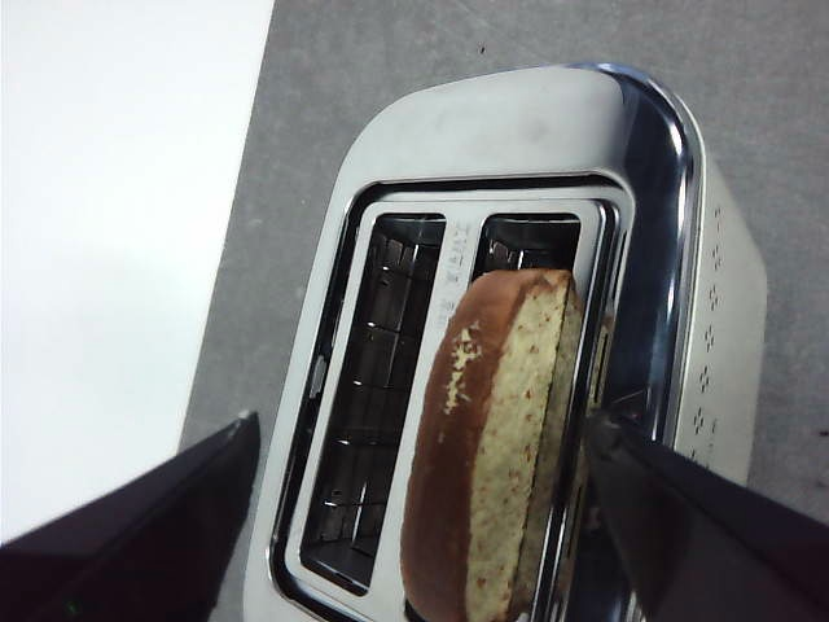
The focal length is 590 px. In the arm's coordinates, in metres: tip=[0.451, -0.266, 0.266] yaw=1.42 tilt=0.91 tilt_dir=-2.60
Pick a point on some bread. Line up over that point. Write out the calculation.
Bread: at (487, 389)
Spot straight below the gripper: (478, 436)
Gap right in the picture ≈ 0.004 m
Gap up in the picture ≈ 0.012 m
Picture right, in the arm's axes = (cos(yaw), sin(yaw)) = (cos(1.42), sin(1.42)) = (0.150, 0.989)
Picture up, in the arm's axes = (-sin(yaw), cos(yaw)) = (-0.989, 0.150)
Move = gap right · picture right + gap up · picture up = 0.004 · (0.150, 0.989) + 0.012 · (-0.989, 0.150) = (-0.011, 0.006) m
New position = tip + move = (0.451, -0.266) + (-0.011, 0.006) = (0.440, -0.260) m
Length of the move = √((-0.011)² + 0.006²) = 0.013 m
Lined up to begin with (within 0.02 m)? 0.013 < 0.02, so yes
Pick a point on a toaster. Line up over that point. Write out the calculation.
Toaster: at (574, 167)
Spot straight below the gripper: (478, 436)
Gap right in the picture ≈ 0.015 m
Gap up in the picture ≈ 0.089 m
Picture right, in the arm's axes = (cos(yaw), sin(yaw)) = (cos(1.42), sin(1.42)) = (0.150, 0.989)
Picture up, in the arm's axes = (-sin(yaw), cos(yaw)) = (-0.989, 0.150)
Move = gap right · picture right + gap up · picture up = 0.015 · (0.150, 0.989) + 0.089 · (-0.989, 0.150) = (-0.086, 0.028) m
New position = tip + move = (0.451, -0.266) + (-0.086, 0.028) = (0.365, -0.238) m
Length of the move = √((-0.086)² + 0.028²) = 0.090 m
Lined up to begin with (within 0.02 m)? 0.090 ≥ 0.02, so no
